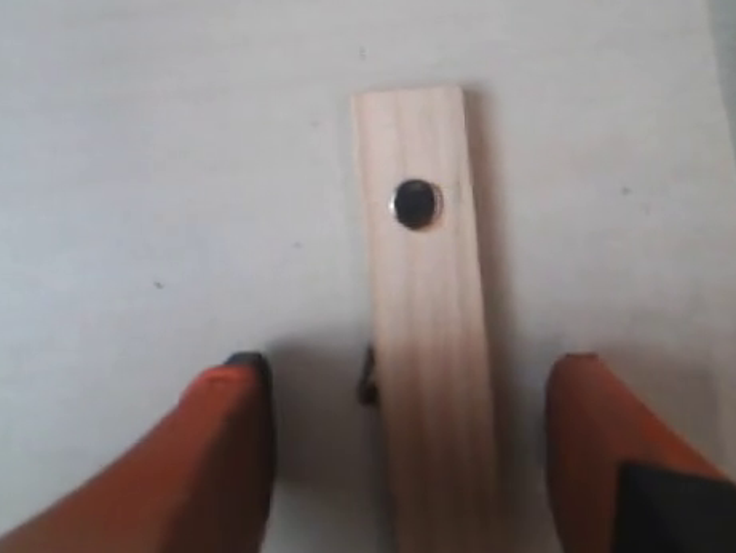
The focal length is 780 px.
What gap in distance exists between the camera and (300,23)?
0.121 meters

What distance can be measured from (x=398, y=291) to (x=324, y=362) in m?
0.018

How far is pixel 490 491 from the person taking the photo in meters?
0.121

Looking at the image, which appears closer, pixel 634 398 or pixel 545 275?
pixel 634 398

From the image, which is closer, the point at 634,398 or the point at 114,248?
the point at 634,398

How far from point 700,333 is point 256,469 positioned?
7.1 centimetres

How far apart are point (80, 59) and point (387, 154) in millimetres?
50

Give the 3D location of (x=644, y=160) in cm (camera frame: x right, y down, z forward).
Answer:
(4.4, -1.8, 12.2)

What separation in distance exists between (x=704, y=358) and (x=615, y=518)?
4.6cm

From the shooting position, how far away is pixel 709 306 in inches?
4.88

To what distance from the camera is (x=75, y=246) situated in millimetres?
126

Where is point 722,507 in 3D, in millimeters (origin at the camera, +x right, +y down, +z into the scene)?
(35, 22, 79)

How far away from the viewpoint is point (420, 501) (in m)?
0.121

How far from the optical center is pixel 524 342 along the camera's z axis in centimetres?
12.6

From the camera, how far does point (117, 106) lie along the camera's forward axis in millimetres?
123

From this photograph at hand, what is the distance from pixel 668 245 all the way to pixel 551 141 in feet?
0.081

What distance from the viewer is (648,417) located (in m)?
0.097

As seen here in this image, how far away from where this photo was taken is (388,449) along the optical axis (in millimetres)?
121

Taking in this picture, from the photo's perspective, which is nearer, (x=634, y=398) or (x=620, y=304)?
(x=634, y=398)

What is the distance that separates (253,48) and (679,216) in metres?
0.072

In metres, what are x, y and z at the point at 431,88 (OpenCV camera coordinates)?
(0.010, -0.028, 0.115)
